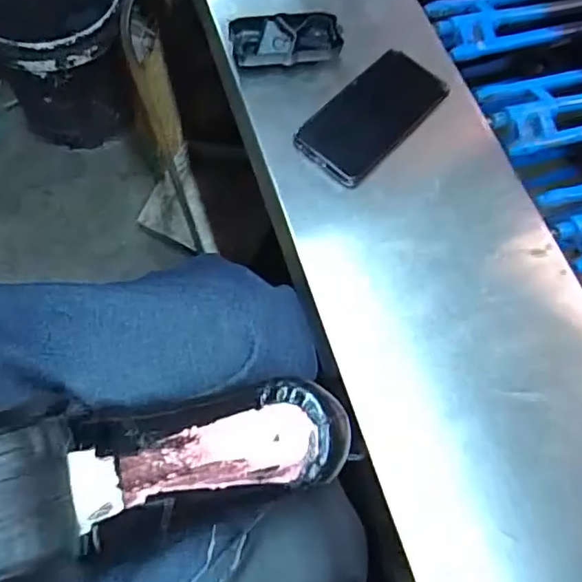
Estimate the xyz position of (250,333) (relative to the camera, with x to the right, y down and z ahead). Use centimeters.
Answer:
(-2.9, 2.9, 37.0)

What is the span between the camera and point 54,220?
4.125 feet

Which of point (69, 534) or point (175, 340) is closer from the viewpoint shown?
point (69, 534)

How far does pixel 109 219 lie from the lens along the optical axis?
1.275 metres

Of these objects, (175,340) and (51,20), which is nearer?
(175,340)

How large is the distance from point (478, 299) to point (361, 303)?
10.4 cm

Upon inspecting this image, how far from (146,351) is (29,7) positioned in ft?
3.815

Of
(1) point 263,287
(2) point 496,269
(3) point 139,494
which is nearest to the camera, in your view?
(3) point 139,494

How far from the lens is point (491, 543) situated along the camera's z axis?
0.399 m

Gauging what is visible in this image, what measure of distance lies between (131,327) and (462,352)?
0.882ft

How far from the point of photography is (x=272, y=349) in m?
0.378

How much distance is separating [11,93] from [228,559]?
1339 mm

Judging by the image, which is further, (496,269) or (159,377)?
(496,269)

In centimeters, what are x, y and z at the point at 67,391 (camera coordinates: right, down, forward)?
(-14.6, 6.5, 33.9)

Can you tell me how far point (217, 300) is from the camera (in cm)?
38.5

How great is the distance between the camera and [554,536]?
41.0cm

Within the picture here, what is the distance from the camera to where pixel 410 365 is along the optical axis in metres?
0.439

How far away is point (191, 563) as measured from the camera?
1.102ft

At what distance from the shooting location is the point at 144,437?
1.048 ft

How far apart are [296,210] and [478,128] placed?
0.677ft

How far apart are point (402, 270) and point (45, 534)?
33.4 centimetres

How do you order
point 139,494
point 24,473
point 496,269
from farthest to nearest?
point 496,269 → point 139,494 → point 24,473

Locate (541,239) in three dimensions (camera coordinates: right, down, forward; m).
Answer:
(0.232, -0.050, 0.504)
